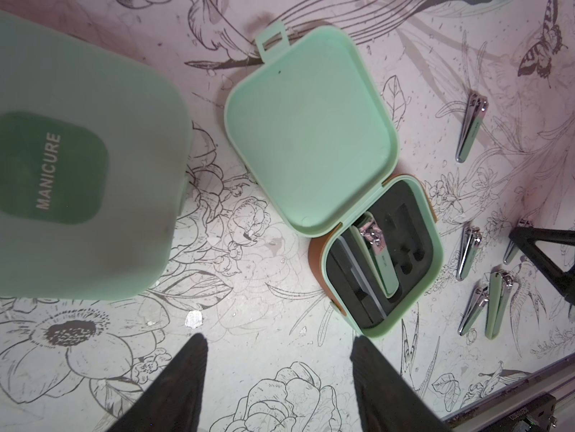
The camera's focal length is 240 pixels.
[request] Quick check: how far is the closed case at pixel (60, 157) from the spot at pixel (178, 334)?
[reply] That's roughly 11.7 centimetres.
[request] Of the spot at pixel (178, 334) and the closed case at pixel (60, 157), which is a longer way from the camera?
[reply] The spot at pixel (178, 334) sits farther back.
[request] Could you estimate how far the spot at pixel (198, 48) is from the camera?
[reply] Roughly 13.5 centimetres.
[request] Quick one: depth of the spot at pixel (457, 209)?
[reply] Somewhere near 24.9 centimetres.
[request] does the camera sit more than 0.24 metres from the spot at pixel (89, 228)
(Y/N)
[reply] N
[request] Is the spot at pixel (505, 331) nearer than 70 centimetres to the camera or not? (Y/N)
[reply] Y
